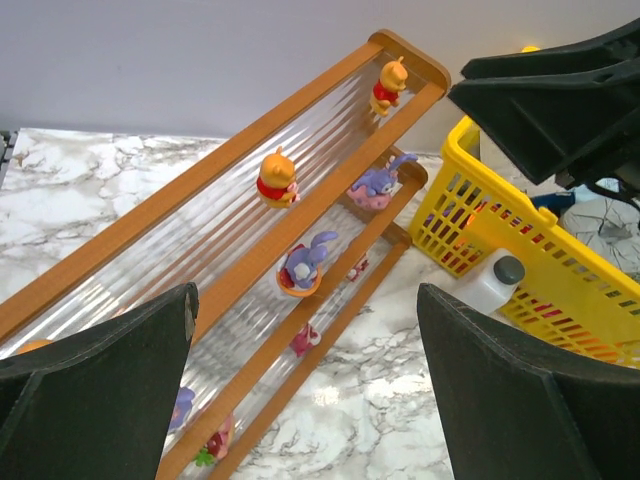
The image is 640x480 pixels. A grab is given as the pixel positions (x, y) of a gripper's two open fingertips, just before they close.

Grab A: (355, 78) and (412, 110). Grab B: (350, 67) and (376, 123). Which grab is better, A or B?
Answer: A

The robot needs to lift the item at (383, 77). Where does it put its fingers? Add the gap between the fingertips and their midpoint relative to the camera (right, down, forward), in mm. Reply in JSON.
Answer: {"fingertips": [[362, 71], [408, 111]], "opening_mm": 60, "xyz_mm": [62, -152, 387]}

